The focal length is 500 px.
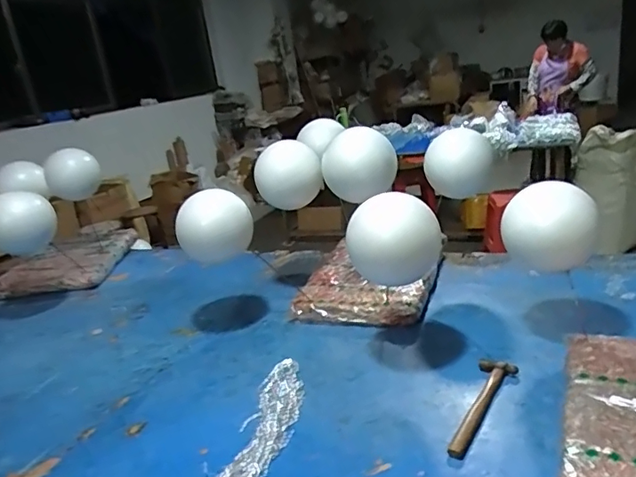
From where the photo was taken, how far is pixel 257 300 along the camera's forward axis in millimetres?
1575

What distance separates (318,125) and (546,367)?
1292 mm

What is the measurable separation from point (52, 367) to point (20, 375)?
0.434ft

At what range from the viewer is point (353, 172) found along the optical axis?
131.5cm

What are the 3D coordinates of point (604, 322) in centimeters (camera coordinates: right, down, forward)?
(67.6, 19.8, 118.5)

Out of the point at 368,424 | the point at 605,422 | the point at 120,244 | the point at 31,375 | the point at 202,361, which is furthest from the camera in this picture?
the point at 120,244

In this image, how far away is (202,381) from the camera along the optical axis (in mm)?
1179

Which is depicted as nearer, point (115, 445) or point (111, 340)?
point (115, 445)

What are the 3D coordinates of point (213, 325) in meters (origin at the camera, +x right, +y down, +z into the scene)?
(-0.311, 0.259, 1.498)

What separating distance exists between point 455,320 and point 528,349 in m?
0.20

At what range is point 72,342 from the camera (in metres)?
1.51

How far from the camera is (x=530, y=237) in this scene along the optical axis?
1148mm

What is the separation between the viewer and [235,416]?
40.81 inches

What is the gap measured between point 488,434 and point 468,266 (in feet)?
2.60

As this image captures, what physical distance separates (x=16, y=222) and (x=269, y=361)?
48.24 inches

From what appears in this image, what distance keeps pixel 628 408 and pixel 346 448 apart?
479 millimetres

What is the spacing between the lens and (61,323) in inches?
67.29

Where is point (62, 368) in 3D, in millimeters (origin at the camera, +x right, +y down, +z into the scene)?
(-691, 353, 1357)

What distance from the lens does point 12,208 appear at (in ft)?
5.95

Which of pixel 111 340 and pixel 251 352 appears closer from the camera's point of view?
pixel 251 352

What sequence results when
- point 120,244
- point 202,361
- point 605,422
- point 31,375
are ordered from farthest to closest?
point 120,244
point 31,375
point 202,361
point 605,422

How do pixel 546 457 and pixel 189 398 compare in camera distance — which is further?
pixel 189 398

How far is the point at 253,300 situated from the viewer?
1579mm
